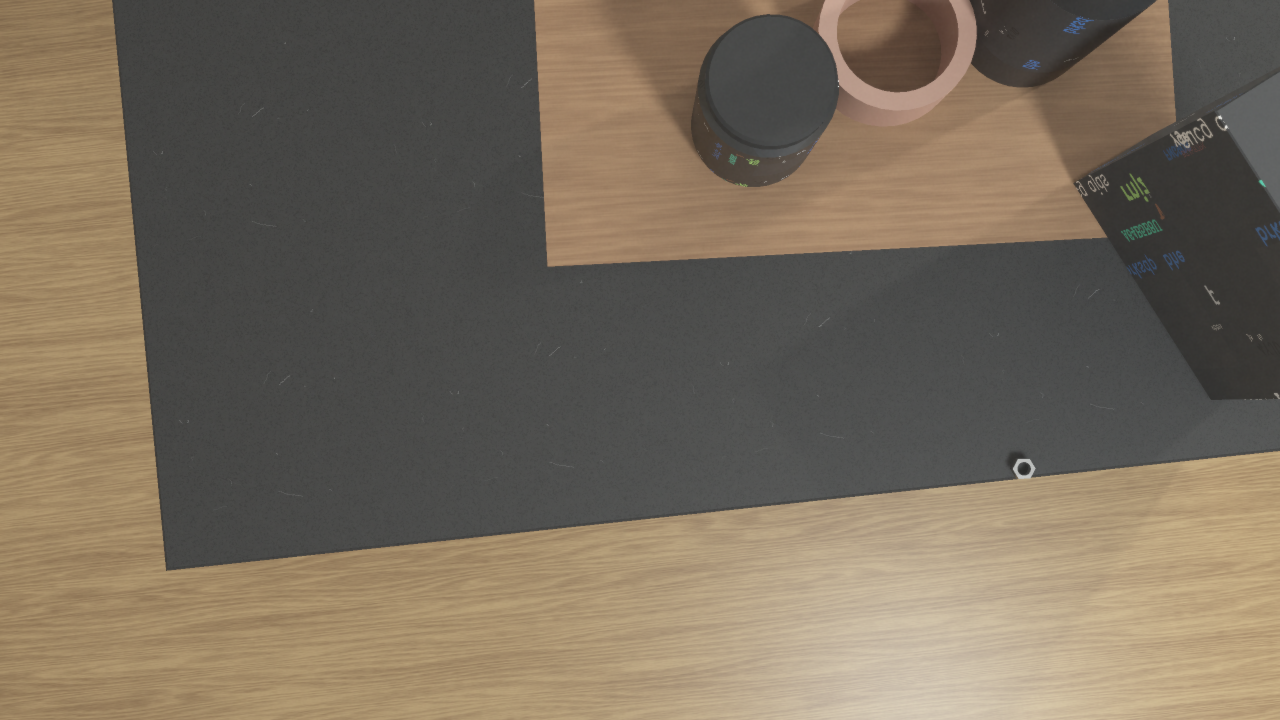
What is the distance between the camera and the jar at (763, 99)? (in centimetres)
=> 75.4 cm
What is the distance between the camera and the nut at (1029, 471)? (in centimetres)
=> 87.3 cm
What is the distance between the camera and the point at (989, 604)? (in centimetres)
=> 176.3 cm
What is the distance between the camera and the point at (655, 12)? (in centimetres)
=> 88.7 cm
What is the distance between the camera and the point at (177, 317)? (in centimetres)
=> 88.1 cm
